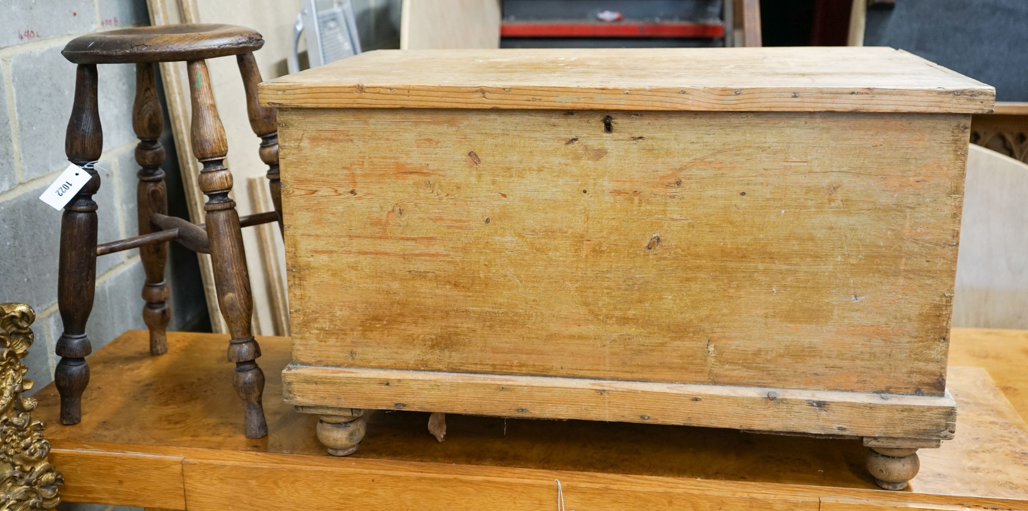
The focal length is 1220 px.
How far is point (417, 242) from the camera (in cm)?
166.1
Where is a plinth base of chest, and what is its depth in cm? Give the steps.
Location: (627, 400)
Edge pixels: (288, 385), (951, 421)
Span in pixels = √((951 - 288)² + (421 - 385)²) = 664 px
True span ≈ 90.9 cm
Depth = focal length · true span / span in pixels = 1220 · 90.9 / 664 = 167.0 cm
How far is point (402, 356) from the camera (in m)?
1.709
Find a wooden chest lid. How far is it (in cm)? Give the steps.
Location: (635, 82)
Edge pixels: (265, 82), (990, 87)
Span in pixels = √((990 - 265)² + (87 - 82)²) = 725 px
True span ≈ 95.5 cm
Depth = focal length · true span / span in pixels = 1220 · 95.5 / 725 = 160.7 cm
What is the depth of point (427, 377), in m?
1.699
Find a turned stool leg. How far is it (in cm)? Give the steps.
Location: (227, 246)
Edge pixels: (196, 61), (258, 437)
Span in pixels = √((258 - 196)² + (437 - 61)²) = 381 px
True span ≈ 54.7 cm
Depth = focal length · true span / span in pixels = 1220 · 54.7 / 381 = 175.2 cm
